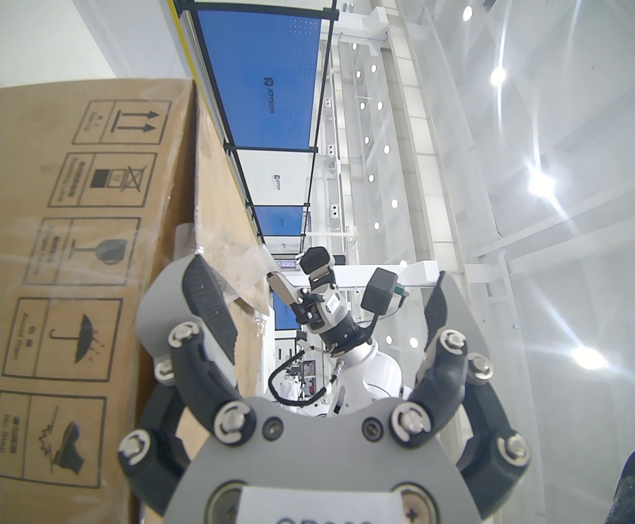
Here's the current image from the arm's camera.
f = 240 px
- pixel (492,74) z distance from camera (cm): 384
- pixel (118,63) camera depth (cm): 104
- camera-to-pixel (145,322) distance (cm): 8
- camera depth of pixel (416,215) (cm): 546
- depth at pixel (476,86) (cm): 419
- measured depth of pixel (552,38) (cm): 284
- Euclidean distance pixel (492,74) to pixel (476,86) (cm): 37
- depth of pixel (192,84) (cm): 14
